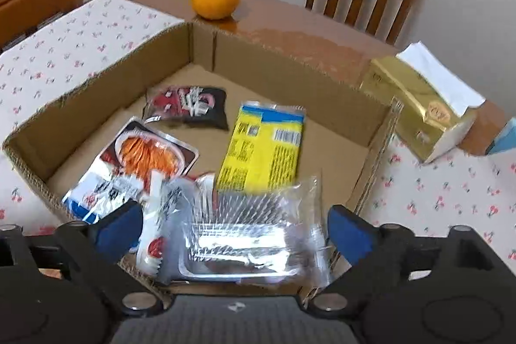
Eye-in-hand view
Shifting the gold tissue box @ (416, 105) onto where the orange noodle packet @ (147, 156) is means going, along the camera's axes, 11.2 inches left, 2.0 inches down and 1.3 inches back.
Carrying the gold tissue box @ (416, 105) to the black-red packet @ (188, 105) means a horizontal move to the left in the frame.
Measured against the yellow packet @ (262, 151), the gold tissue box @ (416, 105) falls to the right in the image.
